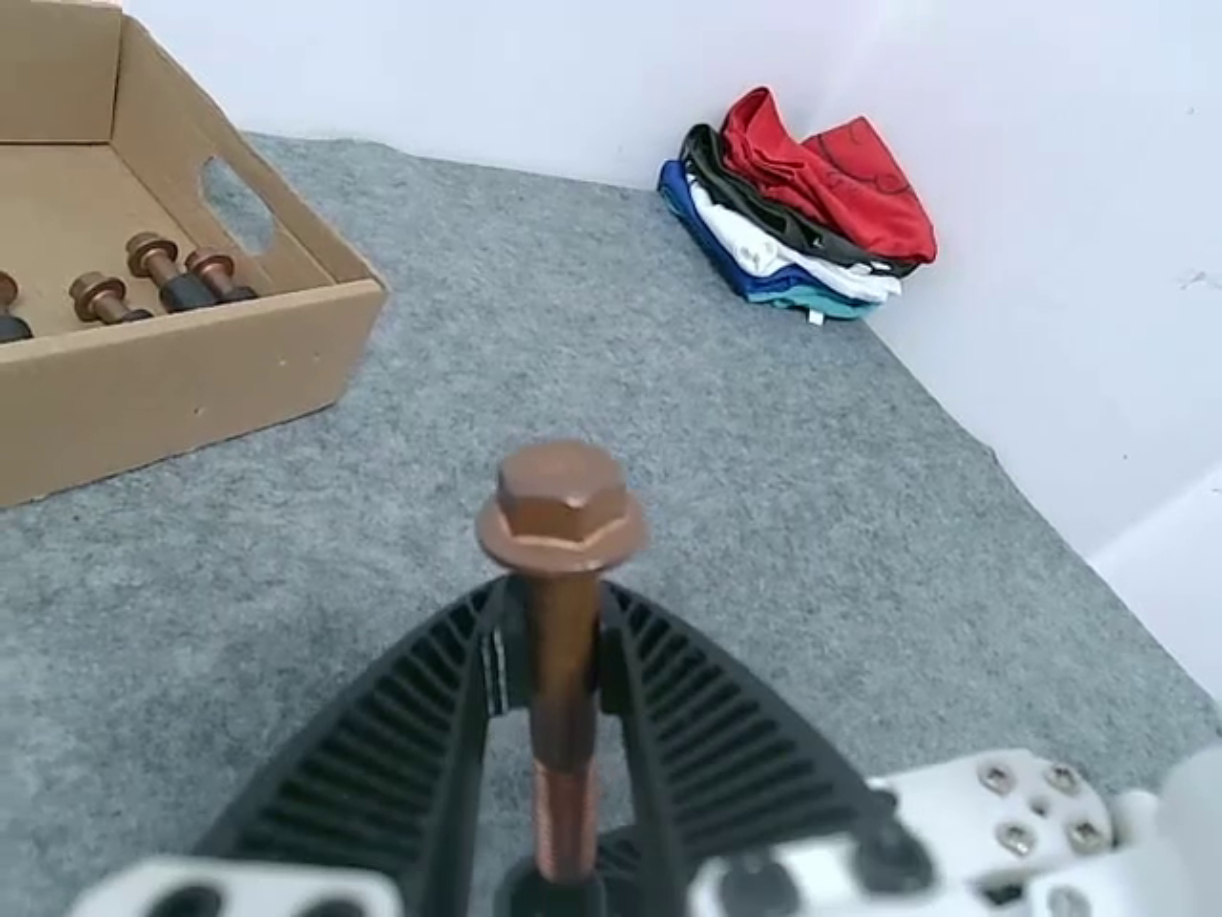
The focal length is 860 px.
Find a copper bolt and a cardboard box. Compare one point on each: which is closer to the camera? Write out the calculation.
Copper bolt: pixel (149, 253), depth ≈ 35.7 cm
Cardboard box: pixel (111, 134), depth ≈ 40.7 cm
Depths: 35.7 < 40.7
Answer: copper bolt
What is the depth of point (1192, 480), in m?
0.584
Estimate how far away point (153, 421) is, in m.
0.295
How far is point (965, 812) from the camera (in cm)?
13.3
